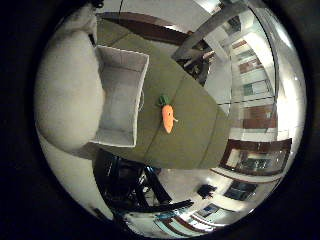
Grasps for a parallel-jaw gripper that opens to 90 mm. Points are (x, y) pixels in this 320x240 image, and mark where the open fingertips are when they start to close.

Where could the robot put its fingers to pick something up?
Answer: [[159, 115], [173, 113]]

